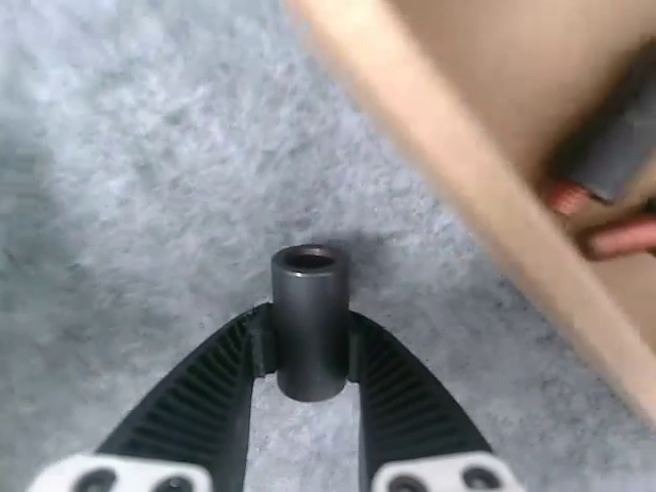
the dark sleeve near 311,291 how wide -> Best guess: 18 millimetres.
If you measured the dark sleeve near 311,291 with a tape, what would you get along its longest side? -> It's about 40 millimetres long.
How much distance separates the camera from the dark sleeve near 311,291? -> I'd say 103 millimetres.
